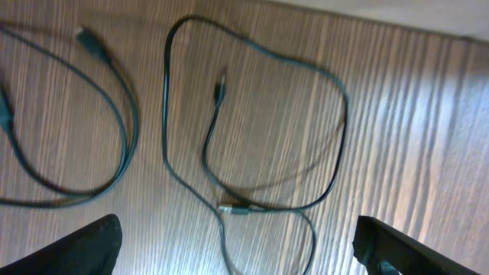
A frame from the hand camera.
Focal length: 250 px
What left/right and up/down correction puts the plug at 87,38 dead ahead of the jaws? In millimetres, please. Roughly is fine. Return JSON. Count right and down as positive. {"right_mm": -139, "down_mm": -60}
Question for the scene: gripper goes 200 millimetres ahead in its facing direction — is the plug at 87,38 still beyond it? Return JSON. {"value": false}
